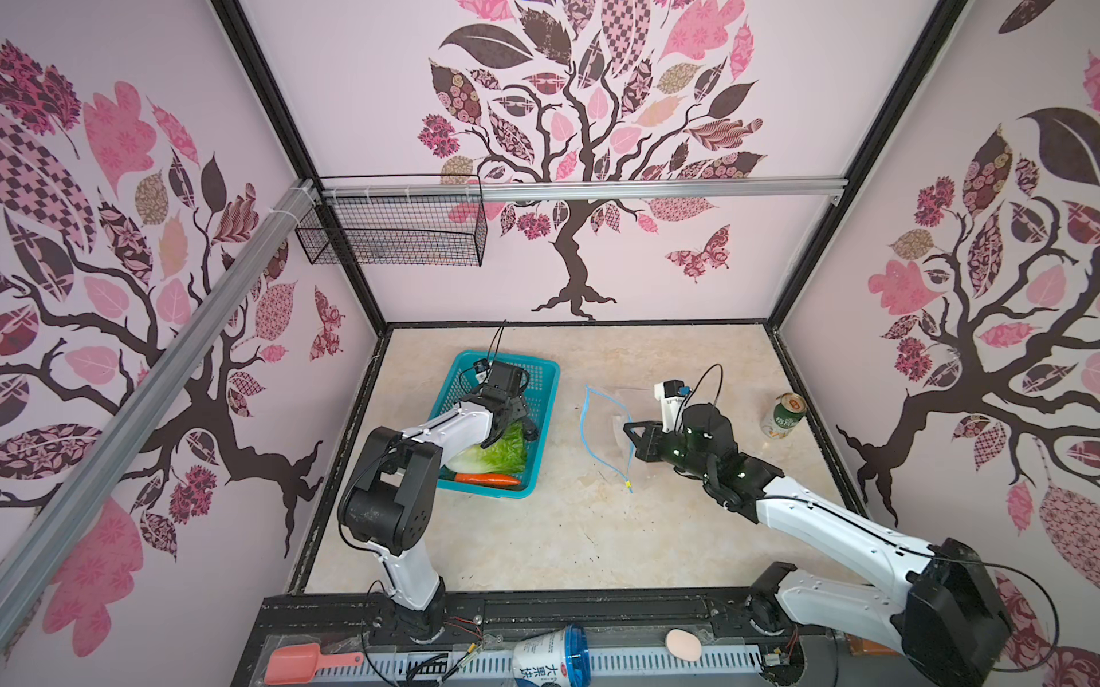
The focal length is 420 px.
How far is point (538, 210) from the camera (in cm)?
101.0
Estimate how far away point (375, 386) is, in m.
1.111
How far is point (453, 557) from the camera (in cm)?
84.4
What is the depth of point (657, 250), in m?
1.104
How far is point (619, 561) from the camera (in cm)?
82.7
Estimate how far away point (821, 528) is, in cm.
50.3
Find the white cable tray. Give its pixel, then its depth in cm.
(737, 655), 72.3 cm
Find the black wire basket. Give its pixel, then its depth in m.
(382, 221), 0.965 m
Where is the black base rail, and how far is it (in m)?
(352, 622), 0.771 m
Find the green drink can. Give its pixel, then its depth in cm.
(785, 411), 91.6 cm
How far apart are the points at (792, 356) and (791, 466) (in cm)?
38.9
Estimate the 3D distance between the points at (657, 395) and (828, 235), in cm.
66.4
